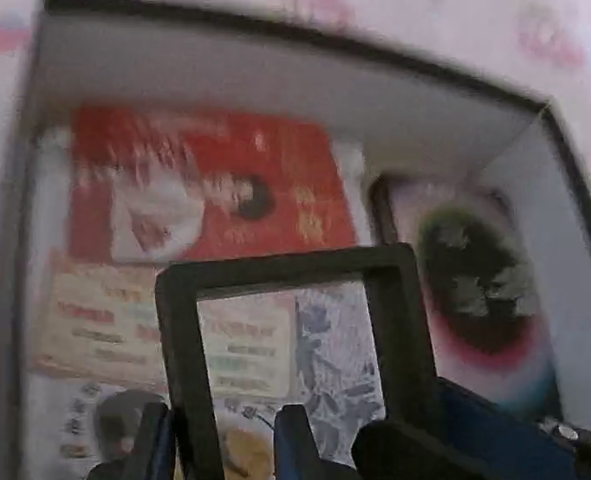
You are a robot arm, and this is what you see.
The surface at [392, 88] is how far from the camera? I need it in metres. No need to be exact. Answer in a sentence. The surface at [392, 88] lies at roughly 0.27 m from the camera.
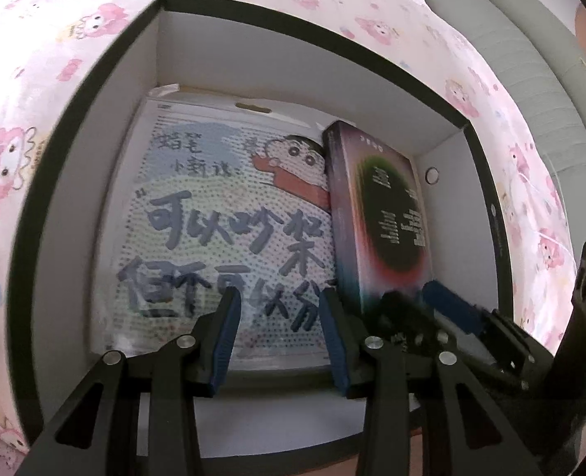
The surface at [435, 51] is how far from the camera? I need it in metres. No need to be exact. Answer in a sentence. The surface at [435, 51] lies at roughly 0.34 m from the camera.
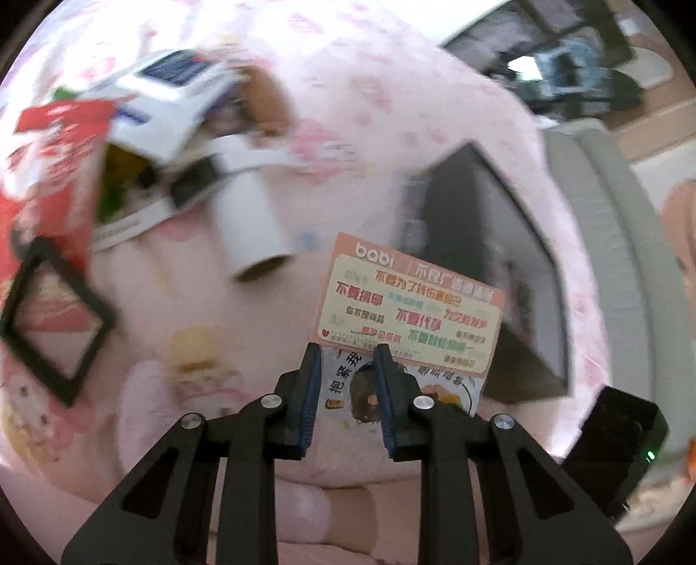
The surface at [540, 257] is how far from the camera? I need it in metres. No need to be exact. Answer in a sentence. The surface at [540, 257] lies at roughly 0.36 m from the camera.
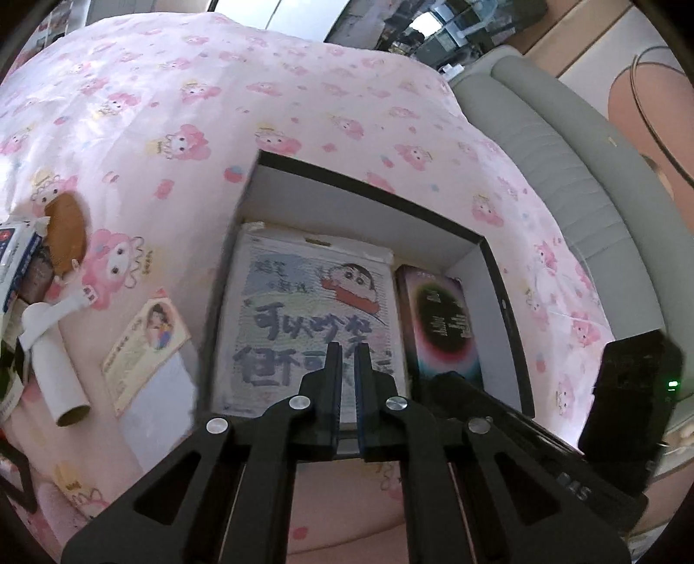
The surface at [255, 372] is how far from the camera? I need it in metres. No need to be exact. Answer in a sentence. The surface at [255, 372] lies at roughly 0.18 m from the camera.
